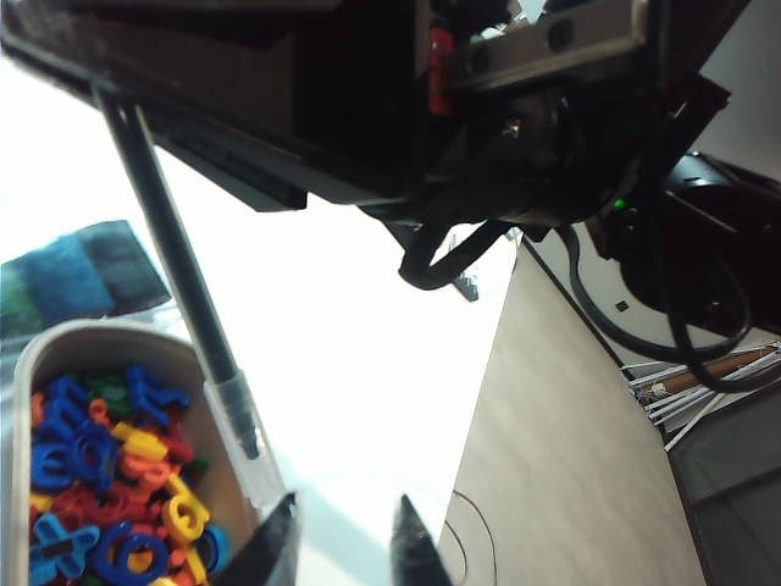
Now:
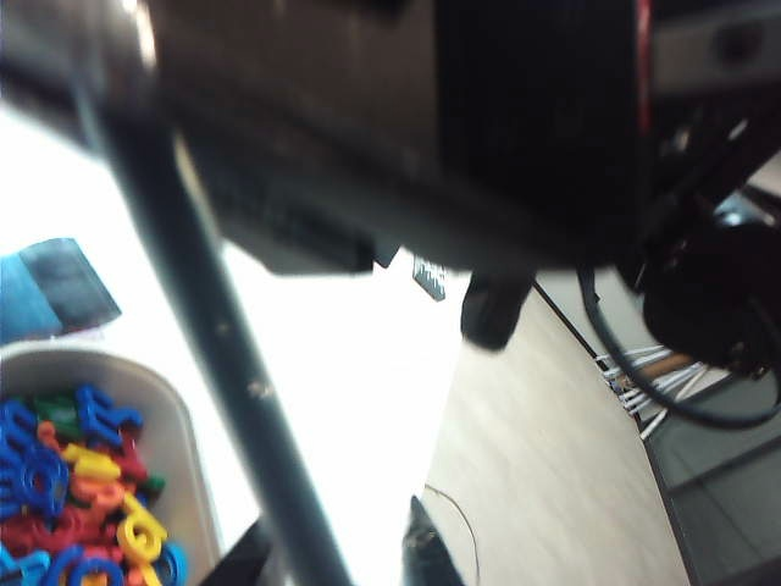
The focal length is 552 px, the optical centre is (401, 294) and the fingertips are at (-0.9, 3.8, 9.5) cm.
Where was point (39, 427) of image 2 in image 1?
[91, 404]
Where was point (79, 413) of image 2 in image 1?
[129, 392]
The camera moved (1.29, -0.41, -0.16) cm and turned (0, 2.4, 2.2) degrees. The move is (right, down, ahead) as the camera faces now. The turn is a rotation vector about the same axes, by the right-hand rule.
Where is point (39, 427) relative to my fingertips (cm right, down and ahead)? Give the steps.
Same point in image 1: (91, 404)
Lens distortion: small
Corrected for the turn = (91, 404) rotated by (0, -2.4, -2.2) degrees = (64, 419)
Parallax in x = 64 − 39 = 25 px
Pixels from centre = 64 − 401 = -337 px
Depth = (focal length × move right − pixels from centre × move ahead) / parallax = (552 × 1.29 − (-337) × (-0.16)) / 25 = (712.08 − 53.92) / 25 = 658.16 / 25 = 26.3 cm
Right of the camera ≈ -17.1 cm
Down from the camera ≈ 6.3 cm
From the fingertips = (right, down, depth) − fingertips = (-17.1, 6.3, 26.3) − (-0.9, 3.8, 9.5) = (-16.2, 2.5, 16.8) cm
Between the fingers? no
